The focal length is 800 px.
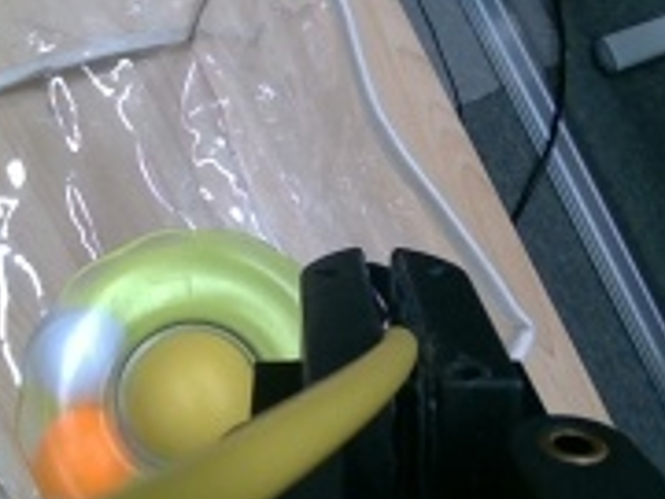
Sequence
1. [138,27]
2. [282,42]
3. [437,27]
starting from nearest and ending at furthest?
1. [138,27]
2. [282,42]
3. [437,27]

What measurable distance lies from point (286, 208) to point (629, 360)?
1041 mm

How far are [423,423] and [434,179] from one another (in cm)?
45.8

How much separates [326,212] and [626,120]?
1.121 m

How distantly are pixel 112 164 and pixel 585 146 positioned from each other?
3.683 feet

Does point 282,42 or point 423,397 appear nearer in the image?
point 423,397

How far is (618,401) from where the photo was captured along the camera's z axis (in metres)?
1.333

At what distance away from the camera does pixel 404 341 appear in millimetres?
88

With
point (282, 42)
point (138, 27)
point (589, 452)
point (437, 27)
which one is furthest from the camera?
point (437, 27)

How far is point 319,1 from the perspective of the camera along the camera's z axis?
52.3 cm

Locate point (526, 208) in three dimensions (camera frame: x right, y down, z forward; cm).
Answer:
(32.2, -6.7, 134.3)

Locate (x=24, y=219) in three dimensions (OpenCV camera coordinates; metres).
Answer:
(-0.165, -0.016, 0.425)

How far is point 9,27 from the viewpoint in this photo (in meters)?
0.444

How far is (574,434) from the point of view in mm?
73

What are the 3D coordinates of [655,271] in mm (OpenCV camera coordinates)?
(563, 39, 1412)

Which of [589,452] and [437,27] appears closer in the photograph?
[589,452]

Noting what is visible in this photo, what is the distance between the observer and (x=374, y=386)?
0.257 feet

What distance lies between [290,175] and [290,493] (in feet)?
1.408

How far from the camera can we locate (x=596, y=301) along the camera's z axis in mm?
1356

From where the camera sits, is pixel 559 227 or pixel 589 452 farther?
pixel 559 227

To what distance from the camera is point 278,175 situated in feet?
1.597

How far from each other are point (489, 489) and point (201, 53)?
0.439 metres

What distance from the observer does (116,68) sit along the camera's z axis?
0.461 meters
